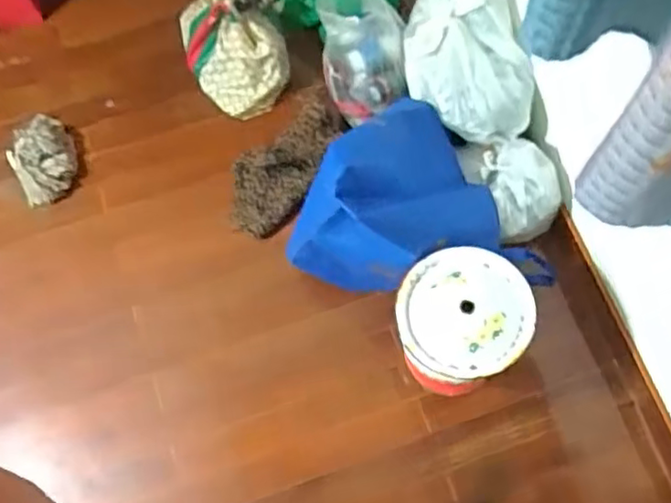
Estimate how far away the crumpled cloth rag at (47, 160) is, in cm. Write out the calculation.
Endpoints: (26, 120), (65, 197)
Actual size ≈ 16.3 cm
Size in pixels = √((65 − 26)² + (197 − 120)²) = 86 px
Focal length ≈ 620 px
Depth = focal length × actual size ÷ size in pixels = 620 × 16.3 ÷ 86 = 117.5 cm
